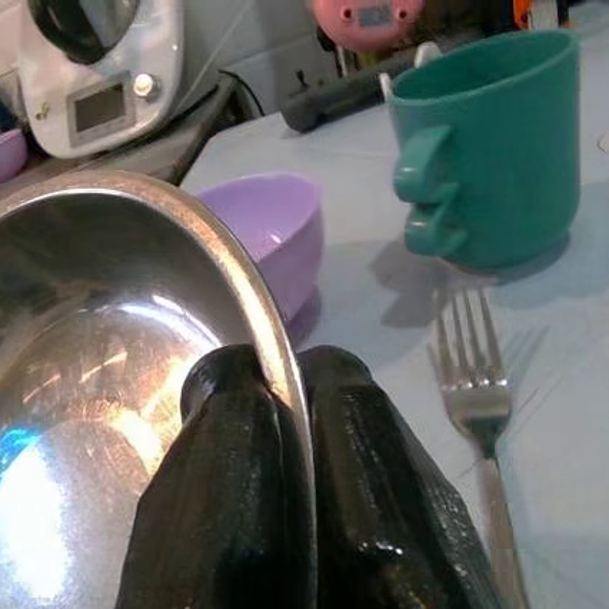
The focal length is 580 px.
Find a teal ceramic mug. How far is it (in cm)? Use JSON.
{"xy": [485, 117], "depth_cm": 23.0}
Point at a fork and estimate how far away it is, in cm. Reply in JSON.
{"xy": [475, 385], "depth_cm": 21.8}
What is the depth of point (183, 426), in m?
0.08
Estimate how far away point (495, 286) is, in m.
0.27
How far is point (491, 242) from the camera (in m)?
0.26
